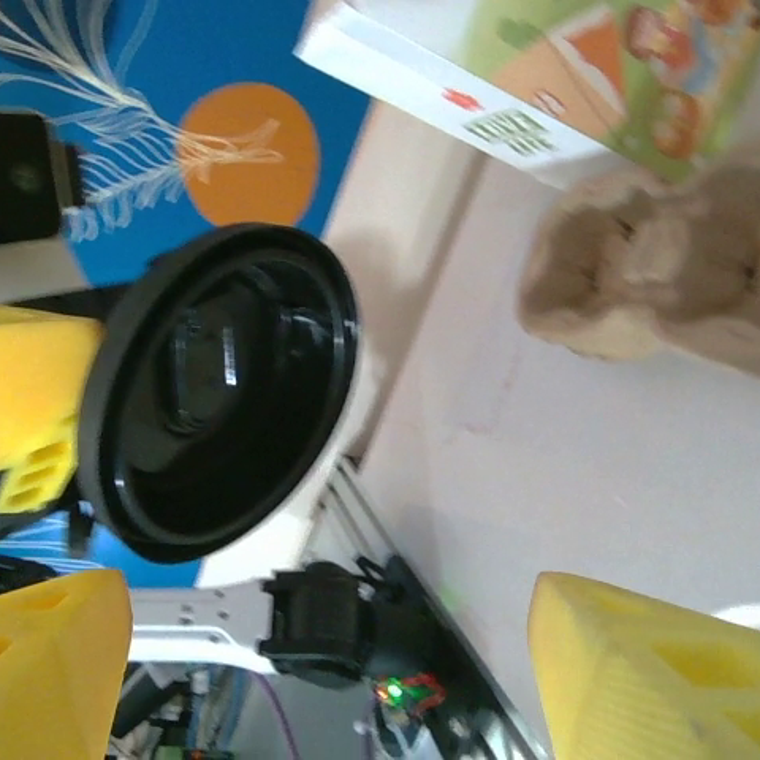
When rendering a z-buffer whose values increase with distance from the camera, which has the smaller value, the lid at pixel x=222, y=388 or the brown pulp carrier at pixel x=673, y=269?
the lid

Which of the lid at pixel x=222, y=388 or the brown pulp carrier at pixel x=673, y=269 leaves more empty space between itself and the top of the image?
the lid

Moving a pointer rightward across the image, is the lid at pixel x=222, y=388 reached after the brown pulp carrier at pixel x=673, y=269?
no

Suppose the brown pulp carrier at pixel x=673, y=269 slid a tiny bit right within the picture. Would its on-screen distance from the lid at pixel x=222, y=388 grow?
yes

